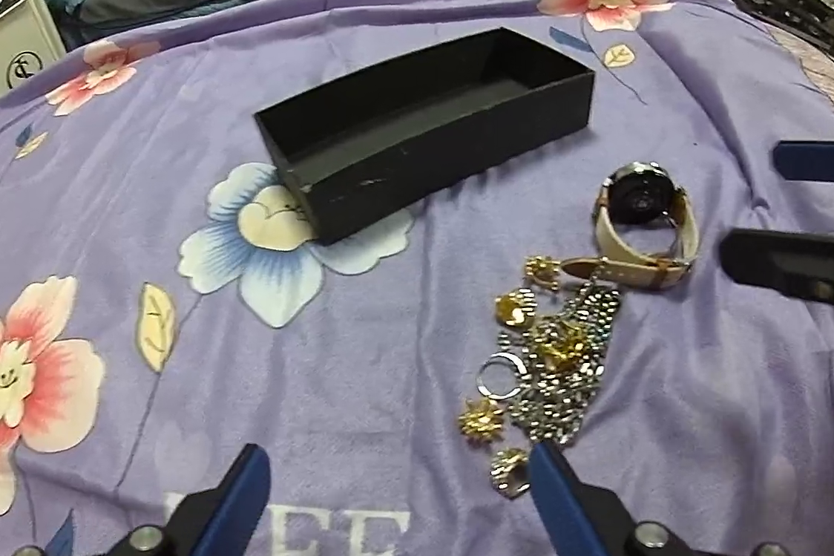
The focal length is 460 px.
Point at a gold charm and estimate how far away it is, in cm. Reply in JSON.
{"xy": [481, 420], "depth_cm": 17.1}
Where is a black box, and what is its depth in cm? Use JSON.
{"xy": [447, 139], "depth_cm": 22.0}
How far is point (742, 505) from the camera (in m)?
0.130
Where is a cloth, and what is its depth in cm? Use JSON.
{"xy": [93, 296], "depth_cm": 23.0}
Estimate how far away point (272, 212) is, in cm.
25.7
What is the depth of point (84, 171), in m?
0.309
